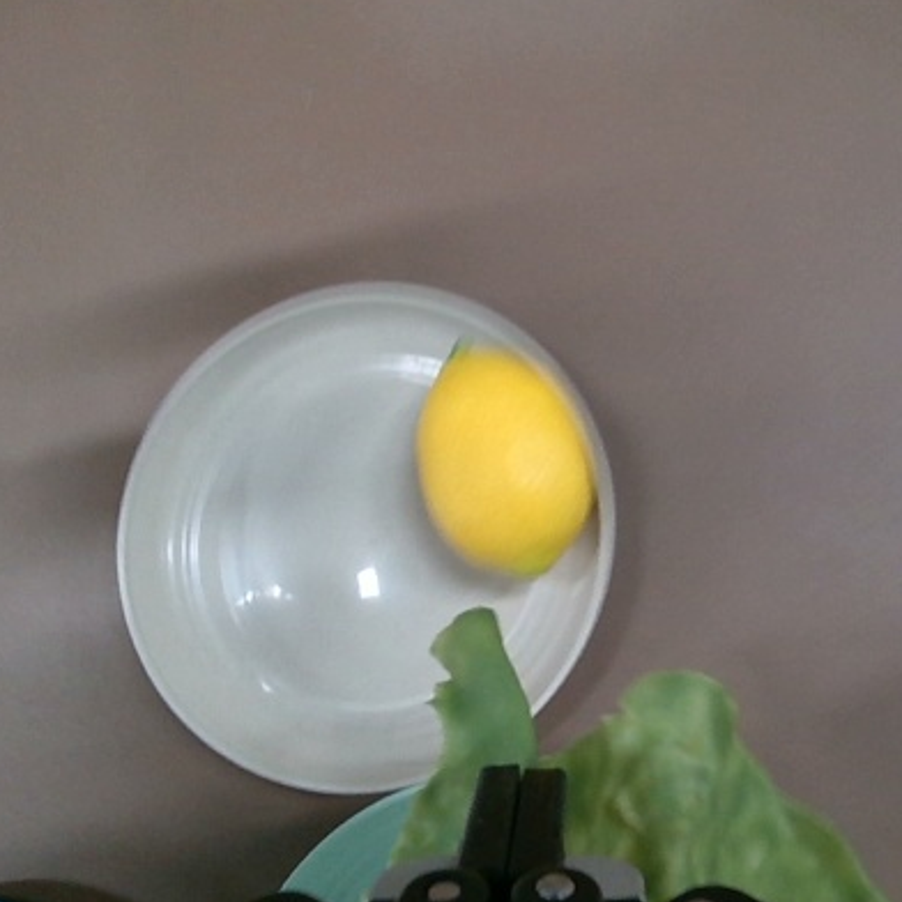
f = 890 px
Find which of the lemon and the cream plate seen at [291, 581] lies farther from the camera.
cream plate

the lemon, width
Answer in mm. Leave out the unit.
61

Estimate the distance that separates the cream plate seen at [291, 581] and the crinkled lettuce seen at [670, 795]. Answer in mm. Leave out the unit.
246

